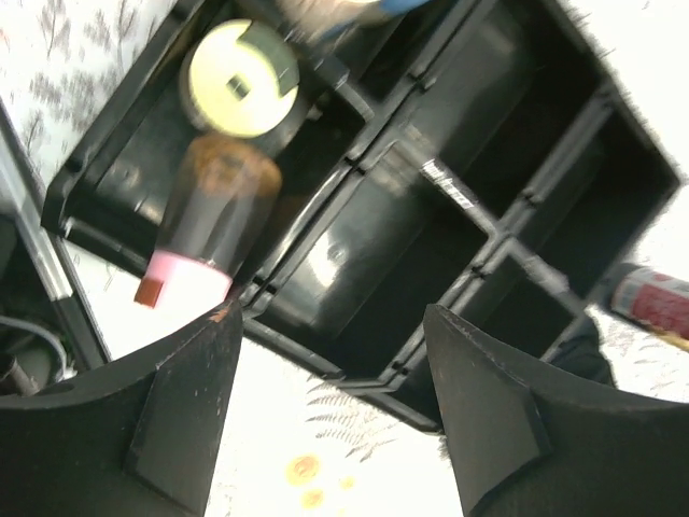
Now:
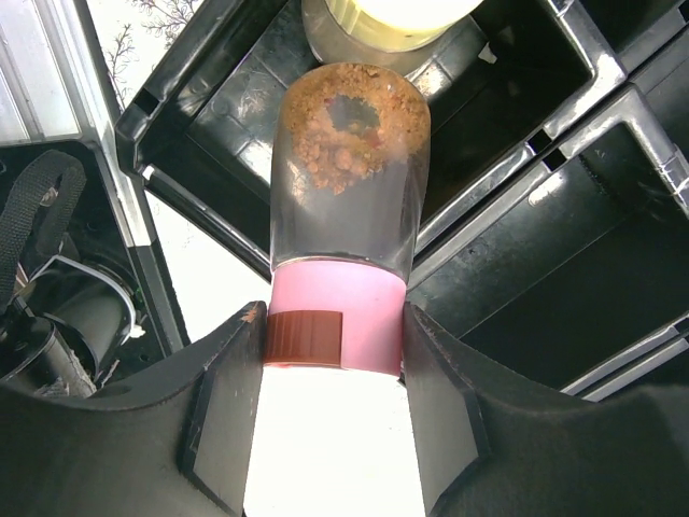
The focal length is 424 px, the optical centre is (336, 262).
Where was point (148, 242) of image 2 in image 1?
[69, 293]
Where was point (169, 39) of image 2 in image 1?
[72, 124]
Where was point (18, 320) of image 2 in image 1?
moved
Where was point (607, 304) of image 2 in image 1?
[432, 270]
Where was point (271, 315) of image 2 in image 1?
moved
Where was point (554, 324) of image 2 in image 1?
[404, 295]
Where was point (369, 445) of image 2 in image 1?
[293, 443]
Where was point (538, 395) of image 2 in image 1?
on the gripper
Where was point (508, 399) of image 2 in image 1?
on the gripper
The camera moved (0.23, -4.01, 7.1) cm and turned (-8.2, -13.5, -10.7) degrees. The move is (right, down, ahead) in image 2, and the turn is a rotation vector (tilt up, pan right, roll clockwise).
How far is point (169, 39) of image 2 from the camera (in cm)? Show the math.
Match in image 1: (72, 124)
Lens distortion: small
With the camera's turn undone = (72, 124) rotated by (8.2, 13.5, 10.7) degrees = (216, 35)
Parallax in x = 216 - 169 = 47 px
Pixels from centre = 216 - 336 = -120 px
Depth = (focal length * move right - pixels from centre * move ahead) / parallax = (424 * 0.23 - (-120) * 7.1) / 47 = (97.52 - (-852)) / 47 = 949.52 / 47 = 20.2 cm
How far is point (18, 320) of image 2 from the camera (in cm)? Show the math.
Match in image 1: it moved, so can't triangulate
Estimated depth ~ 18.4 cm
